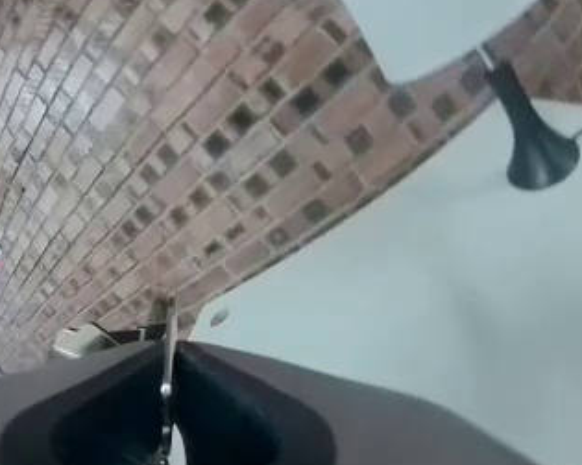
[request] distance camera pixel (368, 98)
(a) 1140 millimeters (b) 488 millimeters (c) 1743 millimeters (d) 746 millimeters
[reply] (b)
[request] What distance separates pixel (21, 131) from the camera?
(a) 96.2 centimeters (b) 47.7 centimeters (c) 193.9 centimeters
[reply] (b)
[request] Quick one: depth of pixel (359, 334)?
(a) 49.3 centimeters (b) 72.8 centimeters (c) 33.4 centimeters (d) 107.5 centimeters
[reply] (c)
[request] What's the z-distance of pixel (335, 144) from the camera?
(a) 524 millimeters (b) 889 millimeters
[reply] (a)
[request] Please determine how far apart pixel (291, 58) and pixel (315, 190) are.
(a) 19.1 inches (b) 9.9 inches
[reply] (b)
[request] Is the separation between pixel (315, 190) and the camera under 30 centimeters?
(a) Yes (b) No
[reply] (b)
